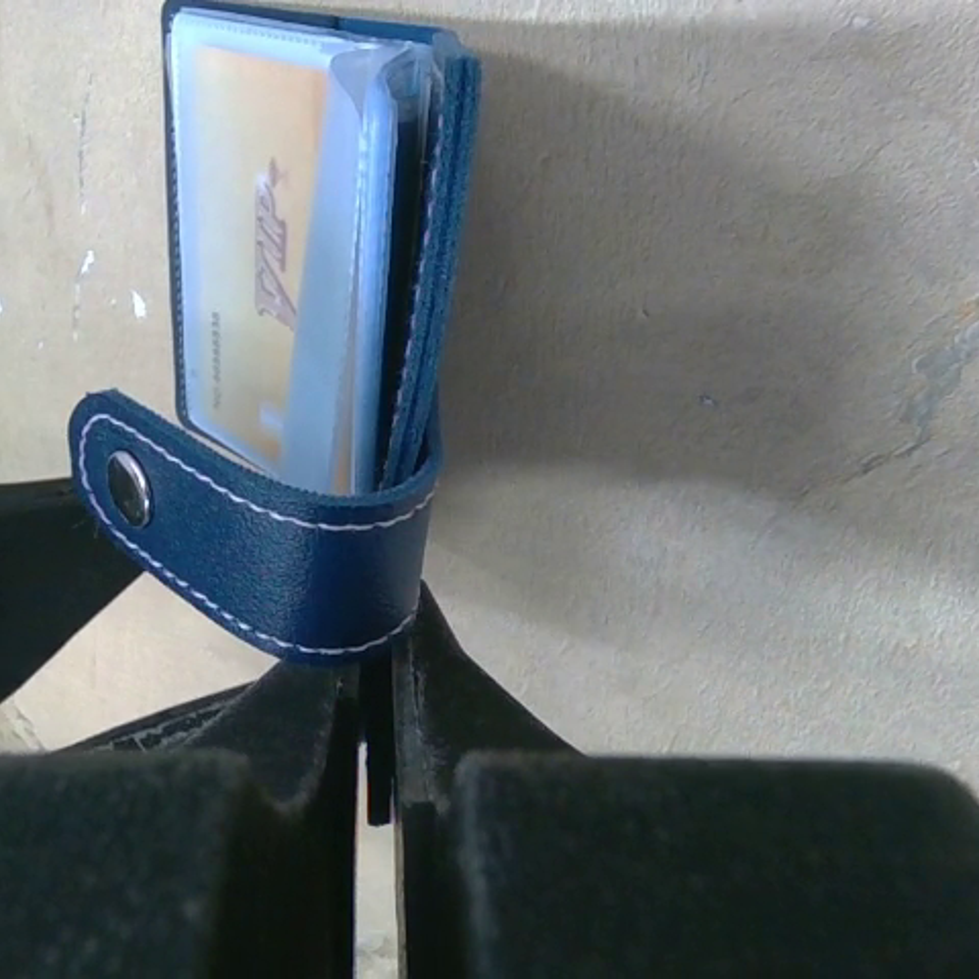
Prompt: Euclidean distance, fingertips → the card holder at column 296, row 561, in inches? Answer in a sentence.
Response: I estimate 2 inches.

